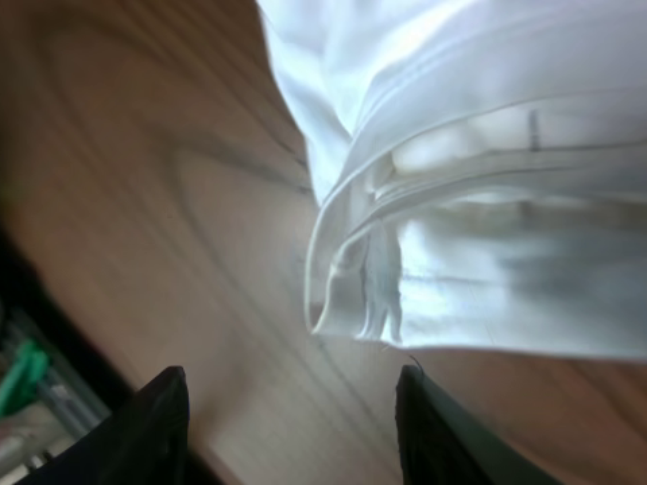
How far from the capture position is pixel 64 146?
0.261m

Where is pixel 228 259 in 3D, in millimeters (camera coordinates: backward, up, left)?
(-230, -9, 51)

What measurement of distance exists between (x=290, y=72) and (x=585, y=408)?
0.592 ft

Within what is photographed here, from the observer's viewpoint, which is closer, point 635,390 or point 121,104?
point 635,390

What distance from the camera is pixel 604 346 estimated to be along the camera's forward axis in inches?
6.57

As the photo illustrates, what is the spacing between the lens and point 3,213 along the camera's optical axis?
0.306 m

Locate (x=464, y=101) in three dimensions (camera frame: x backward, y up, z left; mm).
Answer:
(-164, 52, -51)

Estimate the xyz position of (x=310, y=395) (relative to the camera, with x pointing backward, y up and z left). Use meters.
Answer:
(-0.230, -0.080, 0.007)

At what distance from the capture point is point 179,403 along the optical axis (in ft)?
0.284

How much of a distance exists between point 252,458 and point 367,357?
11.0 centimetres

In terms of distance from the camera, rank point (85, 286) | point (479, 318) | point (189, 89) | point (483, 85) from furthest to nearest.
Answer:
1. point (85, 286)
2. point (189, 89)
3. point (479, 318)
4. point (483, 85)

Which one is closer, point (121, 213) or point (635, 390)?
point (635, 390)

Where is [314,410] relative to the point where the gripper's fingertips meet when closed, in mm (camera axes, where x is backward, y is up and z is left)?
(-136, -54, -2)

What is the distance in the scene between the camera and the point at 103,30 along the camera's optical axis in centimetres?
22.7

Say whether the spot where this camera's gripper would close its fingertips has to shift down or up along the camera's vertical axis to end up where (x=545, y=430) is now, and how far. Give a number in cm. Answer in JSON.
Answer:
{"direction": "down", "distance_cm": 4.2}

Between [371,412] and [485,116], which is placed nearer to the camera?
[485,116]

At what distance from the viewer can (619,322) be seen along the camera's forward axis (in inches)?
6.41

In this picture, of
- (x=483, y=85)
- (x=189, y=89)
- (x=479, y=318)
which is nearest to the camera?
(x=483, y=85)

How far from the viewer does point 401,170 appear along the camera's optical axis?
17.9 cm

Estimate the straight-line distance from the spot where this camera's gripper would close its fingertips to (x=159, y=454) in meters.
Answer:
0.029

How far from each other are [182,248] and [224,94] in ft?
0.289

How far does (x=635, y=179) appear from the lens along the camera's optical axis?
5.95 inches

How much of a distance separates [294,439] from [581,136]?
199 millimetres

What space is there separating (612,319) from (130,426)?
0.165 metres

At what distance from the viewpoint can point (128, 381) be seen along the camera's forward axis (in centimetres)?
29.2

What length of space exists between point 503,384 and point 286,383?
0.352 feet

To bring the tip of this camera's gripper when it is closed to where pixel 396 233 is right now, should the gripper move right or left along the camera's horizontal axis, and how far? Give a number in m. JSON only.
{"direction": "right", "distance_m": 0.037}
